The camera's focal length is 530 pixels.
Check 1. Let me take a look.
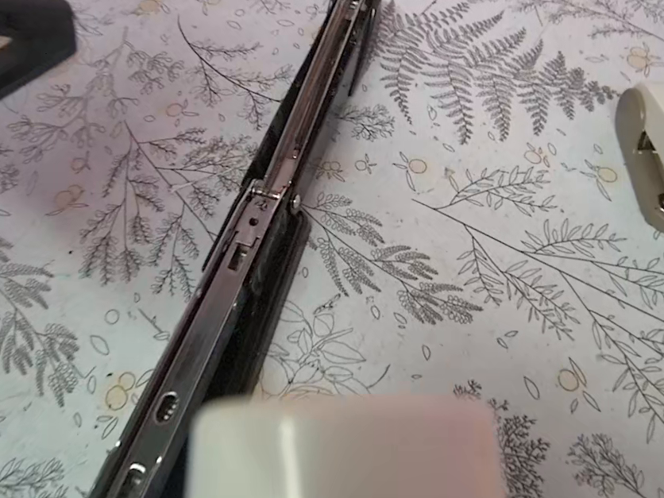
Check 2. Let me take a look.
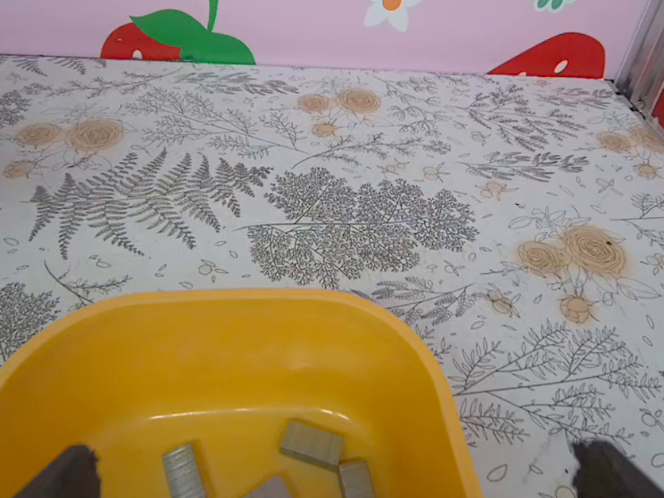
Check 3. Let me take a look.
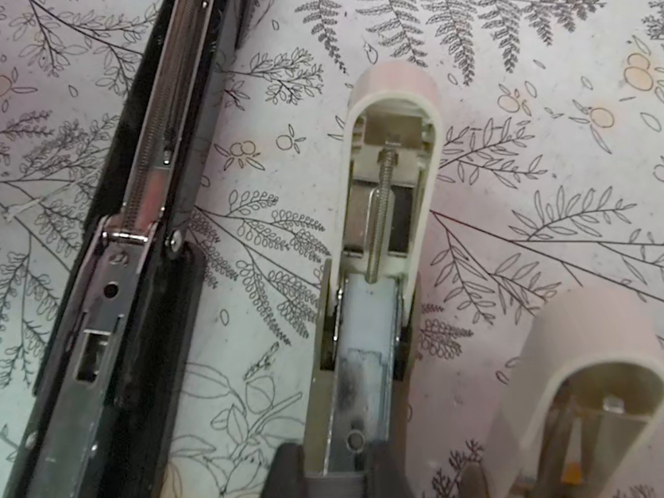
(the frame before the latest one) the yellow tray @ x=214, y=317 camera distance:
22.9 cm
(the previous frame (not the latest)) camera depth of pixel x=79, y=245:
32.7 cm
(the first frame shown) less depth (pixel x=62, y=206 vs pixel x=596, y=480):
Pixel x=596, y=480
